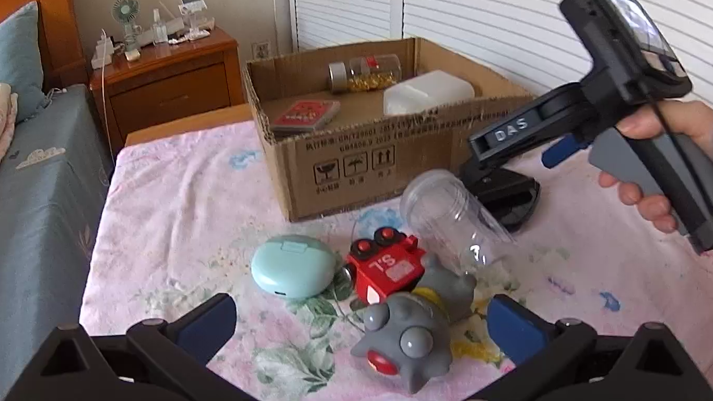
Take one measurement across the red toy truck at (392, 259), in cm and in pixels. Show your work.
Physical size ≈ 5.2 cm
Edge pixels: (350, 279), (418, 247)
Size in the image = √((418 − 350)² + (279 − 247)²) = 75 px
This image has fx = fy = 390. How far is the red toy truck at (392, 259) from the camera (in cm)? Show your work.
Distance = focal length × physical size / size in the image = 390 × 5.2 / 75 = 27.0 cm
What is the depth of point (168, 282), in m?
0.270
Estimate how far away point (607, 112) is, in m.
0.203
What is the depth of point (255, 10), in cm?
143.2
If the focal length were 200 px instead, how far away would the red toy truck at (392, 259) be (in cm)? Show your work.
Distance = focal length × physical size / size in the image = 200 × 5.2 / 75 = 13.9 cm
